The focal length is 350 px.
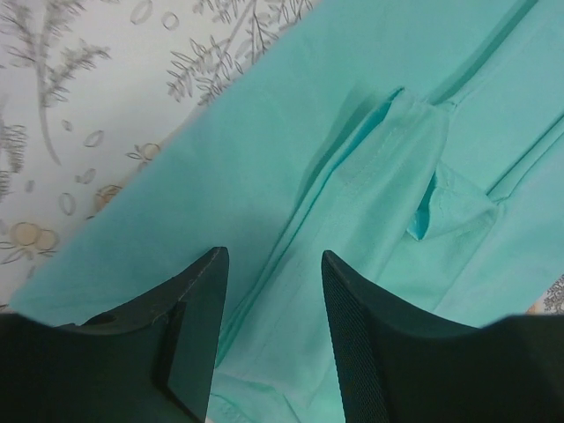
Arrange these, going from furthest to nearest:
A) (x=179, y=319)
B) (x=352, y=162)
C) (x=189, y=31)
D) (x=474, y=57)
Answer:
(x=474, y=57), (x=352, y=162), (x=189, y=31), (x=179, y=319)

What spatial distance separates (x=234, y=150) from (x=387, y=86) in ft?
0.287

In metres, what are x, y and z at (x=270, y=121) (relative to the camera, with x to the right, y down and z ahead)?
(-0.002, -0.044, 0.164)

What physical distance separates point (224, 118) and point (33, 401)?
13.6 cm

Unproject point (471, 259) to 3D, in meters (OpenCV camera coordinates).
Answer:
(0.131, 0.030, 0.228)

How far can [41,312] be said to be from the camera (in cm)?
14.4

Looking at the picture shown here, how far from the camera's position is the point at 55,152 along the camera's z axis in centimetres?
14.3

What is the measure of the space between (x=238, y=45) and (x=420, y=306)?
0.619ft

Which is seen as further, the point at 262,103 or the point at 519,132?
the point at 519,132

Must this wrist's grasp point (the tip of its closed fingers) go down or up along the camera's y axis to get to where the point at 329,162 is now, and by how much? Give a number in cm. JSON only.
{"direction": "up", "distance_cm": 4.4}

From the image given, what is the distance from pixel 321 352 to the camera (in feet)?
0.589

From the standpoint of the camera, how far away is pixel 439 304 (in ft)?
0.754

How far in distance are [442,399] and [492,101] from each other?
0.208 m

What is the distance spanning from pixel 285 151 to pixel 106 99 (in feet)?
0.267

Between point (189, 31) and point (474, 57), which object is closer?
point (189, 31)

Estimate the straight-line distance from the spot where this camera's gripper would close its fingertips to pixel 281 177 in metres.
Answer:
0.041

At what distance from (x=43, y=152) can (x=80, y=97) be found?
1.08 inches

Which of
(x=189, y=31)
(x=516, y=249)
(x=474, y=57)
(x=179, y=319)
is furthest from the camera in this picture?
(x=516, y=249)

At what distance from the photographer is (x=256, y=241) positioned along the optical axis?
16.9cm

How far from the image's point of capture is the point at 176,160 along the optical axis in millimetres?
153

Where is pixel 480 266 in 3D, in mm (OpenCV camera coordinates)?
(140, 35, 233)

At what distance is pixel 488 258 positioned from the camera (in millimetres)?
233

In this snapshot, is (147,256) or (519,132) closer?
(147,256)

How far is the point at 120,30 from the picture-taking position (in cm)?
13.9

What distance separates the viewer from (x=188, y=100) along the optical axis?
153 mm

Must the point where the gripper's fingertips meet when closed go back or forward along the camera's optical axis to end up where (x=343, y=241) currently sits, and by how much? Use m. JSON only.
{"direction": "forward", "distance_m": 0.025}

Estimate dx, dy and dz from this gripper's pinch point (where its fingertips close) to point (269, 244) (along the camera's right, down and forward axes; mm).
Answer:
(-1, -3, 22)
